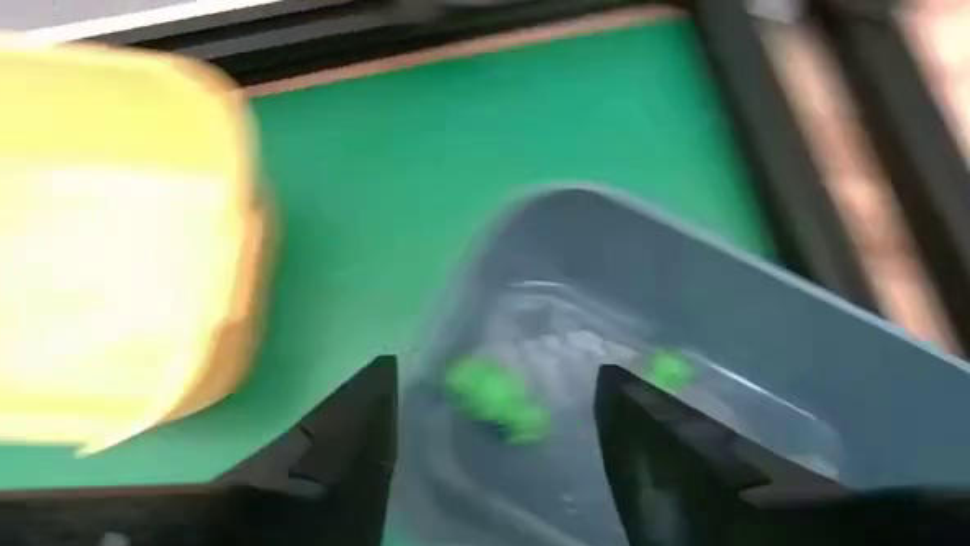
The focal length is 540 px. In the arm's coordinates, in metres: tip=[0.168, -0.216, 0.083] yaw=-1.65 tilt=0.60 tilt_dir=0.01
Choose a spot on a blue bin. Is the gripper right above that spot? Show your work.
Blue bin: at (692, 343)
Going straight down, the gripper lands at: (495, 401)
Error right in the picture: about 0.073 m
Error up in the picture: about 0.022 m
Picture right, in the arm's axes = (cos(yaw), sin(yaw)) = (cos(-1.65), sin(-1.65)) = (-0.079, -0.997)
Picture up, in the arm's axes = (-sin(yaw), cos(yaw)) = (0.997, -0.079)
Move = error right * picture right + error up * picture up = 0.073 * (-0.079, -0.997) + 0.022 * (0.997, -0.079) = (0.016, -0.075) m
Target = tip + move = (0.168, -0.216) + (0.016, -0.075) = (0.184, -0.291) m
Length of the move = sqrt(0.016^2 + (-0.075)^2) = 0.077 m
Lined up (within 0.02 m)? 0.077 >= 0.02, so no
